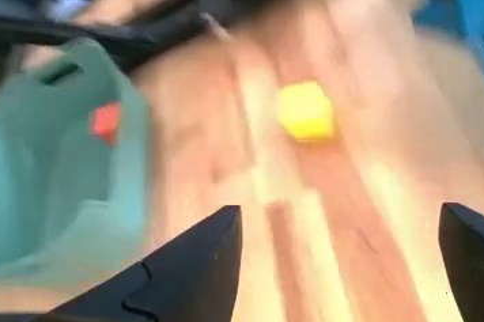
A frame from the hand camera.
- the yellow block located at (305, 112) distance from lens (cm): 32
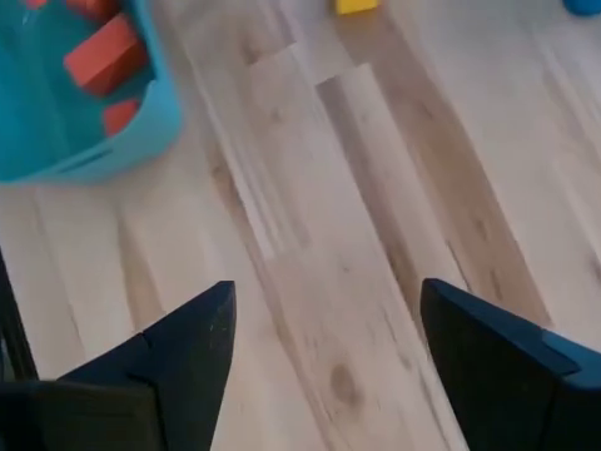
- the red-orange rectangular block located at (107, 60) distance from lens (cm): 31
